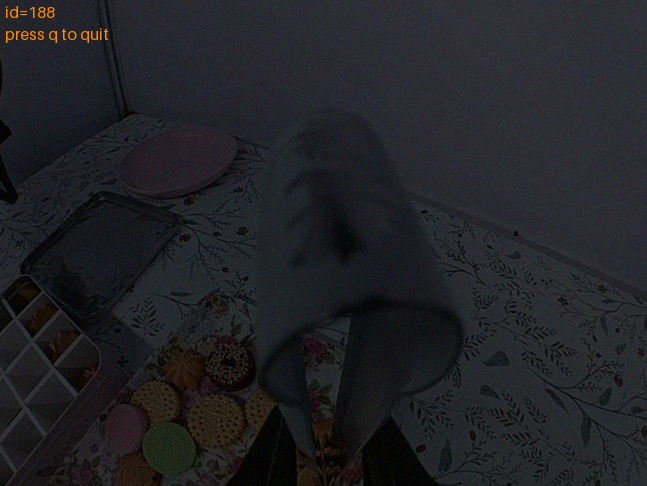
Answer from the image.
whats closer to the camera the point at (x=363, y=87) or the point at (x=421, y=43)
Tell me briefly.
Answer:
It's the point at (x=421, y=43).
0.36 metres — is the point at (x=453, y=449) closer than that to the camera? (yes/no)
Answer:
yes
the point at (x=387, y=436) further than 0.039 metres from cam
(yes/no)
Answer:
yes
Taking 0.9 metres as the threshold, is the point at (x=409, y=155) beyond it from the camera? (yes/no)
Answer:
no
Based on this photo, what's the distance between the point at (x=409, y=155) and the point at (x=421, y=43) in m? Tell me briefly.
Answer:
Straight line: 0.165 metres.
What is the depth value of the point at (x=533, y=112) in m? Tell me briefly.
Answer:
0.350 metres.
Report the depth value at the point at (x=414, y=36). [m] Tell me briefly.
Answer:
I'd say 0.366 metres.
